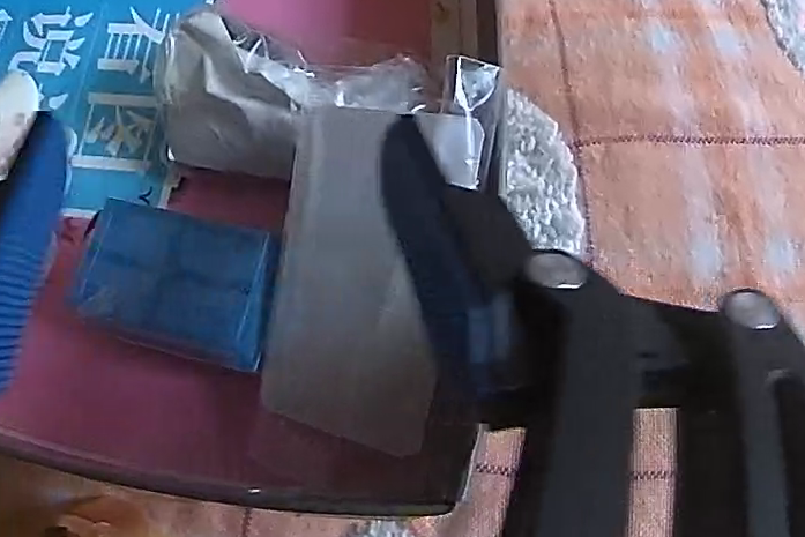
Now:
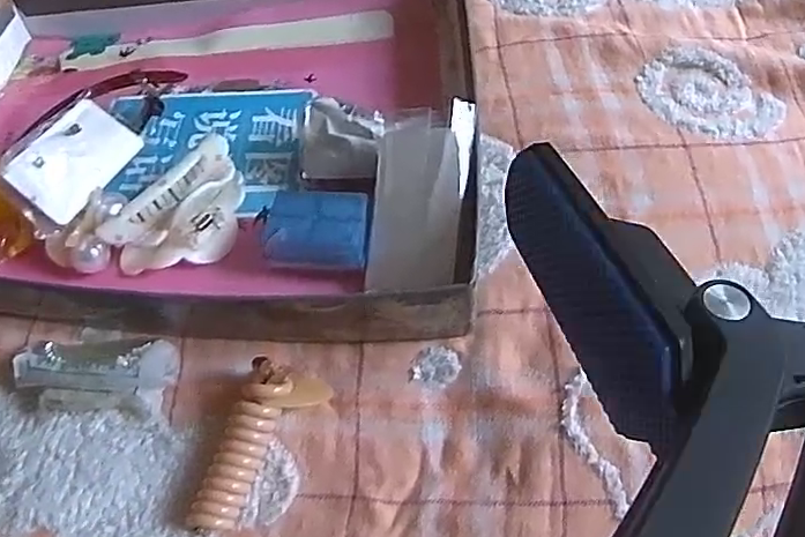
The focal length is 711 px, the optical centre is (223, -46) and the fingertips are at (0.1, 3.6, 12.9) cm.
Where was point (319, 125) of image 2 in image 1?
[192, 71]
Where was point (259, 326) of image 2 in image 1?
[78, 444]
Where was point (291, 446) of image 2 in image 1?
out of view
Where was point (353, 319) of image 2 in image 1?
[230, 471]
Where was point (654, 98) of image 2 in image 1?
[796, 41]
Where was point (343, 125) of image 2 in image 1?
[235, 77]
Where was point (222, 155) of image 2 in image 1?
[26, 114]
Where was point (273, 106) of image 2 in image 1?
[143, 7]
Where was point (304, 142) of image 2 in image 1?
[169, 97]
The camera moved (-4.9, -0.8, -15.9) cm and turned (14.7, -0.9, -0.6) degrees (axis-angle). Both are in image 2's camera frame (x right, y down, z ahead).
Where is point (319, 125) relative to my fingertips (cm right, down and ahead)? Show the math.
Same point in image 1: (192, 71)
Lens distortion: small
Without the rotation = (192, 71) rotated by (-14.7, 0.9, 0.6) degrees = (199, 271)
Parallax in y = 271 - 125 = 146 px
Pixels from centre = 271 - (-46) = 317 px
Depth = (focal length * move down - pixels from centre * move ahead) / parallax = (711 * (-0.8) - 317 * (-15.9)) / 146 = (-568.8 - (-5040.3)) / 146 = 4471.5 / 146 = 30.6 cm
Right of the camera ~ 4.2 cm
Down from the camera ~ 7.6 cm
From the fingertips = (right, down, depth) - fingertips = (4.2, 7.6, 30.6) - (0.1, 3.6, 12.9) = (4.1, 4.0, 17.7) cm
Between the fingers? no
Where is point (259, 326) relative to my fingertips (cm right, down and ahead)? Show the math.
Same point in image 1: (78, 444)
Lens distortion: too large to triangulate
Depth ~ 25.1 cm
Right of the camera ~ 1.4 cm
Down from the camera ~ 14.6 cm
From the fingertips = (right, down, depth) - fingertips = (1.4, 14.6, 25.1) - (0.1, 3.6, 12.9) = (1.3, 11.0, 12.2) cm
Between the fingers? no
